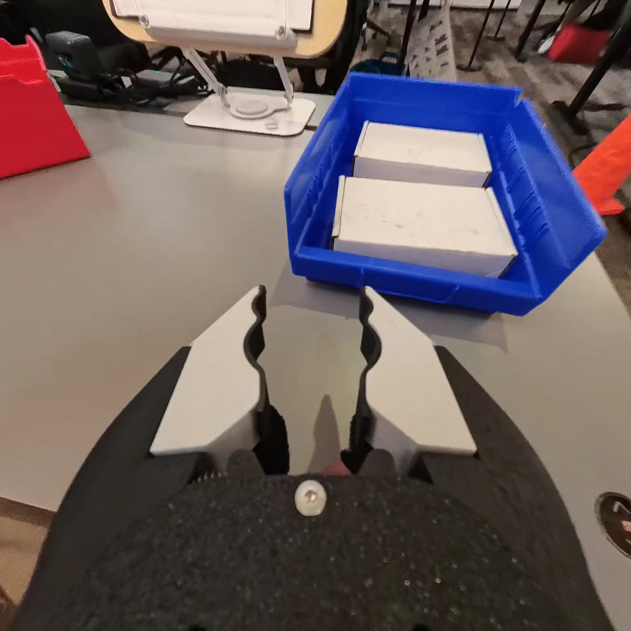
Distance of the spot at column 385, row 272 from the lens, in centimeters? 21.8 centimeters
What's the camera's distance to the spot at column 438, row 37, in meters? 1.667 meters
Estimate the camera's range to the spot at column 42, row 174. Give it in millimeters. 385 millimeters
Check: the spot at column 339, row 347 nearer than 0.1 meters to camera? no
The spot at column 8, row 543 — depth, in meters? 0.176 meters
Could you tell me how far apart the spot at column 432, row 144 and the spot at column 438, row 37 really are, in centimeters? 212.9 centimeters
